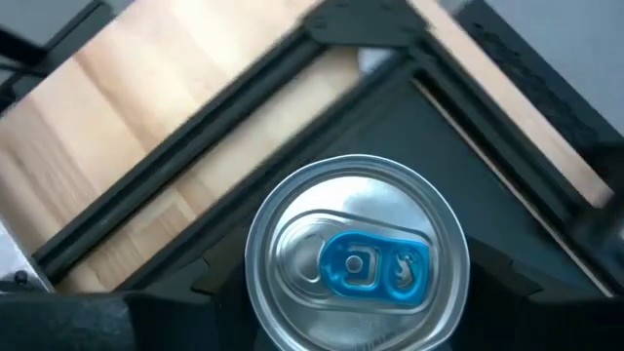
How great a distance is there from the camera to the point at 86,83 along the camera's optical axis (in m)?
0.238

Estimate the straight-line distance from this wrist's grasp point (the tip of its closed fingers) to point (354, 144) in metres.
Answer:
0.116

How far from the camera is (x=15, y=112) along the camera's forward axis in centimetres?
24.1

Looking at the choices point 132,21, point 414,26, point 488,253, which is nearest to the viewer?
point 488,253

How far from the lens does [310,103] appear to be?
0.217 metres

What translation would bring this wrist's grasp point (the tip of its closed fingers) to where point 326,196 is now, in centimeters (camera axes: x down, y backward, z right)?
(-1.4, 2.6, -0.7)

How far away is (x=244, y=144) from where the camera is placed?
21.7cm

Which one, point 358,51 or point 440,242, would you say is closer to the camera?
point 440,242

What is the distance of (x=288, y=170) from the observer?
8.34 inches

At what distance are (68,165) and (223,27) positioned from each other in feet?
0.494

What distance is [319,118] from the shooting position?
8.17 inches

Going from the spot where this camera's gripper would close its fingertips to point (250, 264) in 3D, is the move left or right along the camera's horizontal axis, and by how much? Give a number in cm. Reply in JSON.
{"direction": "left", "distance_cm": 2.5}

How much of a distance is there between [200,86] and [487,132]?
19.9cm

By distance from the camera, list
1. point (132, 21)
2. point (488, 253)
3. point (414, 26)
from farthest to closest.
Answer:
point (132, 21) → point (414, 26) → point (488, 253)

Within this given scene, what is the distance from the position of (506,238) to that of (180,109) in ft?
0.799

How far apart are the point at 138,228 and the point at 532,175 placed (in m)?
0.270

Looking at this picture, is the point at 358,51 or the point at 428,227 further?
the point at 358,51

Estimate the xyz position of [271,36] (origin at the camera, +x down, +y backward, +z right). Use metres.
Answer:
(-0.100, -0.220, -0.030)

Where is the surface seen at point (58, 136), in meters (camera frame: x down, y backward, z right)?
(-0.032, -0.232, -0.190)

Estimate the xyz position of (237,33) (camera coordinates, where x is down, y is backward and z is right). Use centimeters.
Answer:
(-10.3, -22.3, -5.5)

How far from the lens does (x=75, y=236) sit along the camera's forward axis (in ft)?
0.719

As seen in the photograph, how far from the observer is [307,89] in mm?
218

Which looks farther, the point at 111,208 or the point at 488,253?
the point at 111,208

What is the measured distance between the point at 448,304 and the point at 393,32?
0.605 ft

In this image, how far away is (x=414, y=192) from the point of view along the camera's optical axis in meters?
0.082

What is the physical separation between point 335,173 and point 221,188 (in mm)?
147

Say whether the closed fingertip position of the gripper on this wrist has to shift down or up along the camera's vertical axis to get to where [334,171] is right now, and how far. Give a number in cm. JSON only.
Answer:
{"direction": "up", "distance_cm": 2.1}
